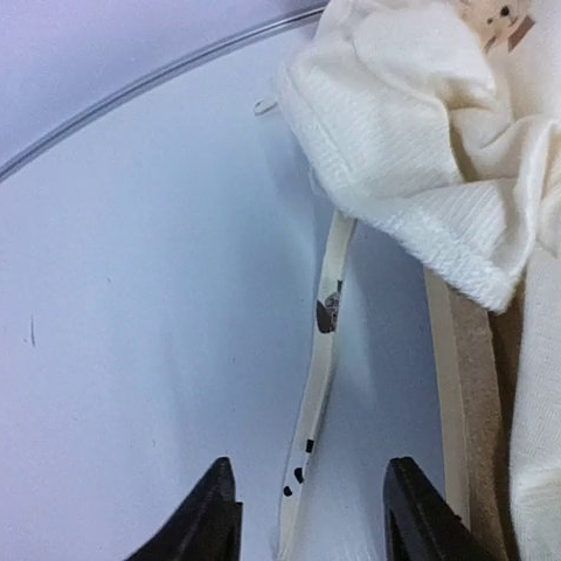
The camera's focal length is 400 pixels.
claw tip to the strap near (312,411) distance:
10 cm
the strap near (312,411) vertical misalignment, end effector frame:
5 cm down
